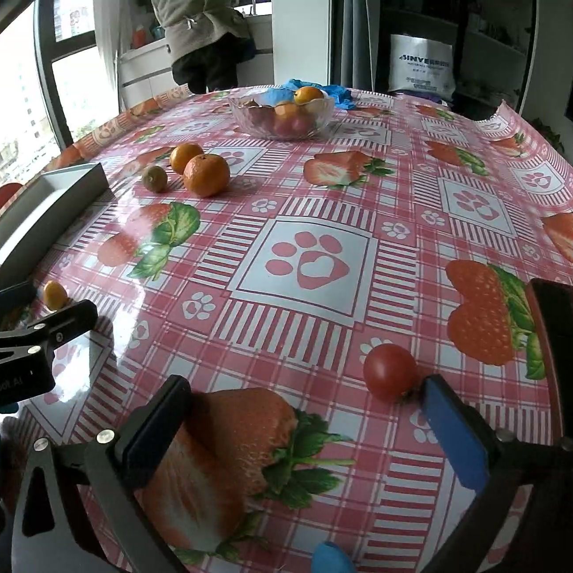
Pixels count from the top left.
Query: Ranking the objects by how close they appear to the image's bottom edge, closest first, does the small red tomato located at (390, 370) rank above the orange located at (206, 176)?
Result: yes
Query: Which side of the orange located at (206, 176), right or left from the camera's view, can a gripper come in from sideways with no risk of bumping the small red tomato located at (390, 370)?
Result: left
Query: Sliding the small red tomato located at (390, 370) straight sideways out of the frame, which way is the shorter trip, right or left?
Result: right
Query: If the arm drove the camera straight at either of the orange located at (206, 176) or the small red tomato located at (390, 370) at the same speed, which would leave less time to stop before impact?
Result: the small red tomato
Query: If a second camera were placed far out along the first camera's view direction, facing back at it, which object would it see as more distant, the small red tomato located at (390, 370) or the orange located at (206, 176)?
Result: the small red tomato
